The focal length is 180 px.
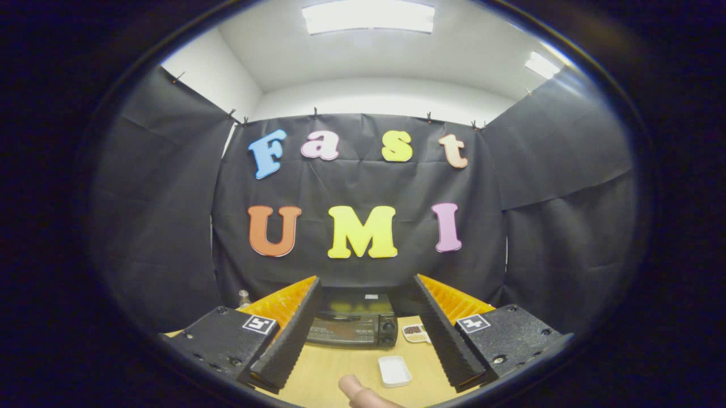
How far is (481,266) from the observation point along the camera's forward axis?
35.02 inches

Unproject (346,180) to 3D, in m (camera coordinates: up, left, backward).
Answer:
(0.167, 0.117, -0.990)

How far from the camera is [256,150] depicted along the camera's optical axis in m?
1.01

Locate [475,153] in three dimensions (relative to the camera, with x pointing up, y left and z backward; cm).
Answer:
(43.4, -75.5, -107.0)

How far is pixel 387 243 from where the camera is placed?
35.92 inches

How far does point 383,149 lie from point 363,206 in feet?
1.38

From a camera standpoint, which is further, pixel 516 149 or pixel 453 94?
pixel 453 94

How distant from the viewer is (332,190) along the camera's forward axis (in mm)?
975

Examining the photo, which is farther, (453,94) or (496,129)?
(453,94)

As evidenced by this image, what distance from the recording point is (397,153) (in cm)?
104.0

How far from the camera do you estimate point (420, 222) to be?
3.109 feet

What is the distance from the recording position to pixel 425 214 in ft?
3.16

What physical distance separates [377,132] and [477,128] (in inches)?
32.69

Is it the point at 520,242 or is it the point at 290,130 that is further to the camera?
the point at 290,130

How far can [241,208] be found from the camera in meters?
0.91

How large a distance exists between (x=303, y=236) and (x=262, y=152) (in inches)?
27.52

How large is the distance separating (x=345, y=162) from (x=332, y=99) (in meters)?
0.86
